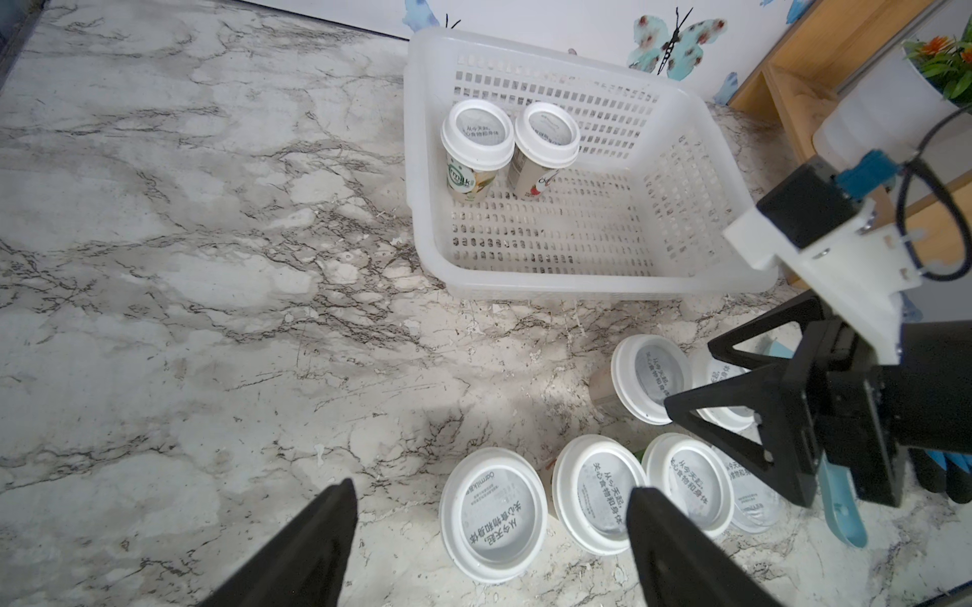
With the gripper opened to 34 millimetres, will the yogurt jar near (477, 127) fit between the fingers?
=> No.
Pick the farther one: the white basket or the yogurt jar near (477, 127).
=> white basket
